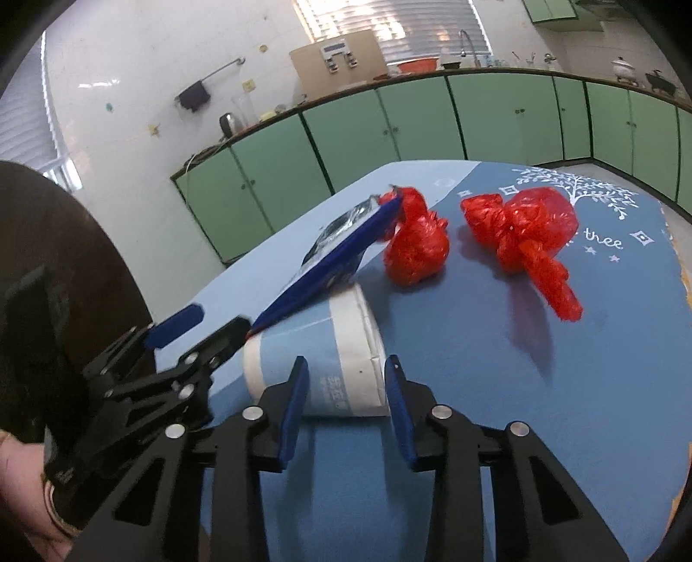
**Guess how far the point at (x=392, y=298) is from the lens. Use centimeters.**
Estimated at 21.1 cm.

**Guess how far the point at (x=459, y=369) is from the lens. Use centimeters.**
Estimated at 14.3 cm.

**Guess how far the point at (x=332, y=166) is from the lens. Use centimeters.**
Estimated at 141.4 cm.

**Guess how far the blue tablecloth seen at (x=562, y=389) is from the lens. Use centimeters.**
Estimated at 10.4 cm.

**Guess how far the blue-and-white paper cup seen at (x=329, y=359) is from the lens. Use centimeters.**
Estimated at 12.2 cm.

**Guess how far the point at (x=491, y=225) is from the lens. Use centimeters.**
Estimated at 18.3 cm.

